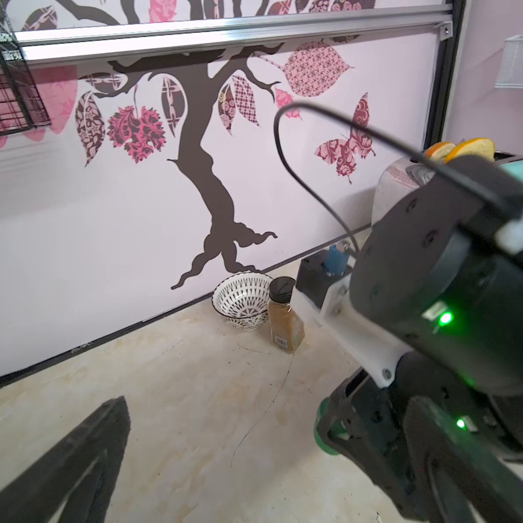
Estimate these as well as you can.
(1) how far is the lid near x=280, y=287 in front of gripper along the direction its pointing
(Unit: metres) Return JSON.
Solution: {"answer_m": 0.294}
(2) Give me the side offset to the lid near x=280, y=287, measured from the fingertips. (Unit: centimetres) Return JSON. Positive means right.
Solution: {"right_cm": 2.7}
